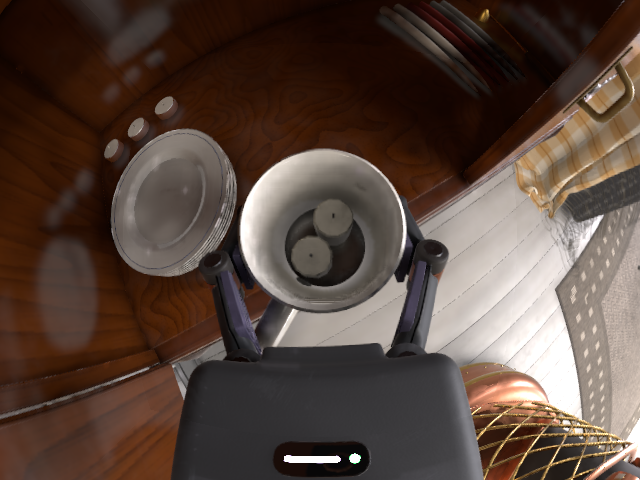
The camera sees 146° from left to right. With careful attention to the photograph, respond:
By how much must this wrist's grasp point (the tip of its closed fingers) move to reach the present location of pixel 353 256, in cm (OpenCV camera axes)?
(2.0, 1.9, 2.4)

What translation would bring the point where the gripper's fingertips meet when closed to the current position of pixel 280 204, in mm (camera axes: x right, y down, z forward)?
(-23, -11, -1)

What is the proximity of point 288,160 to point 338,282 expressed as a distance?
84 mm

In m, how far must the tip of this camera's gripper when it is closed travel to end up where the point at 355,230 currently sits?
0.035

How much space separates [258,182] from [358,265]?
85mm

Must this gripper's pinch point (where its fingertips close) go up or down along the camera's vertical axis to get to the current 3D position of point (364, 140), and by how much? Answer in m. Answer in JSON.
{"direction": "up", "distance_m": 0.114}

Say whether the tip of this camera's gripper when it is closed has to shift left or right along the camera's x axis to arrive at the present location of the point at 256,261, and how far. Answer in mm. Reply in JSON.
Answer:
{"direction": "left", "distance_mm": 29}

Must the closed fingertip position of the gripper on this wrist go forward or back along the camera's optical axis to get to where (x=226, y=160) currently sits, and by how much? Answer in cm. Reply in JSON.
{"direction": "forward", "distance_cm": 12.2}

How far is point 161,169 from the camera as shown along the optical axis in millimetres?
264

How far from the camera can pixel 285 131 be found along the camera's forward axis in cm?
29.6

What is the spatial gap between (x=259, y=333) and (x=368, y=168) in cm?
8.7

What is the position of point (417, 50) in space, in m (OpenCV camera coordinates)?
(0.165, -0.321, 0.318)

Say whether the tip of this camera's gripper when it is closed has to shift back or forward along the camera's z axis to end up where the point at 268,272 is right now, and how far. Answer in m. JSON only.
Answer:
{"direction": "back", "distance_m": 0.021}

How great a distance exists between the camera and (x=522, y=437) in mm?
259

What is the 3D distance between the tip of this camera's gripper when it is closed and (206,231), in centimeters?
15.2

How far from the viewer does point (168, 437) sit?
18.1 cm

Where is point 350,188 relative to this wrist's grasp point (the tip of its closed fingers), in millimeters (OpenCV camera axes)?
(15, -20, -4)

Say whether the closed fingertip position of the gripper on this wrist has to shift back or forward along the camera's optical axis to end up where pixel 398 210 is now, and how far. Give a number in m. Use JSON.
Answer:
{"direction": "back", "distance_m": 0.034}

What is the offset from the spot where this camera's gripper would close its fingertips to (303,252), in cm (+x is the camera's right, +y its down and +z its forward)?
(-1.0, 1.5, -0.6)

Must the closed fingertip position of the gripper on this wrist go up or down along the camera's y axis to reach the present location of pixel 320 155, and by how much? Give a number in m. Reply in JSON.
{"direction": "up", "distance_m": 0.030}
